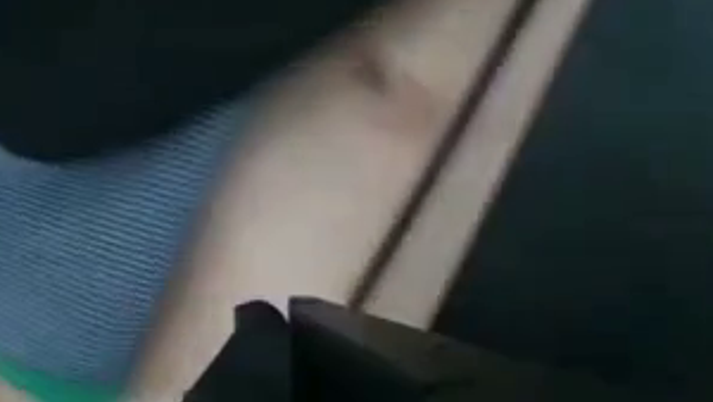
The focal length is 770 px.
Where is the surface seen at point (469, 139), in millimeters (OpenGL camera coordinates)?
(18, 10, -132)

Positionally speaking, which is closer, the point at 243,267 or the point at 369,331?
the point at 369,331

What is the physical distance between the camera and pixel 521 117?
0.426ft

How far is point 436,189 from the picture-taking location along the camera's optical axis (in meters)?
0.134

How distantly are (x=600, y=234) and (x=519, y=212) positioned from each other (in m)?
0.012

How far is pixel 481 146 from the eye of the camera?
132 mm

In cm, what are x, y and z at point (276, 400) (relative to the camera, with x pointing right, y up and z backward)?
(-0.7, -1.7, -6.7)

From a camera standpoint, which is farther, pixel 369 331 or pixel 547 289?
pixel 547 289

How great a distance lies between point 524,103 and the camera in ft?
0.426

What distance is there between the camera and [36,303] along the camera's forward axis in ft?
0.497

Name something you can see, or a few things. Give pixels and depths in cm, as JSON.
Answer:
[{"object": "black glove", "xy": [46, 277], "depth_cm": 15.1}]

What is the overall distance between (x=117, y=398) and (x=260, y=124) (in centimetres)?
6.3

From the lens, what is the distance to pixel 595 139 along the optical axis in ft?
0.414

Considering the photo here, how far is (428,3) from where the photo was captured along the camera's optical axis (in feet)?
0.443

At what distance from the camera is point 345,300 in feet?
0.454

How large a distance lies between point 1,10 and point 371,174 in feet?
0.292

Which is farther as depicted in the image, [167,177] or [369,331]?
[167,177]

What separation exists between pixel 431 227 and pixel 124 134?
6.2 centimetres
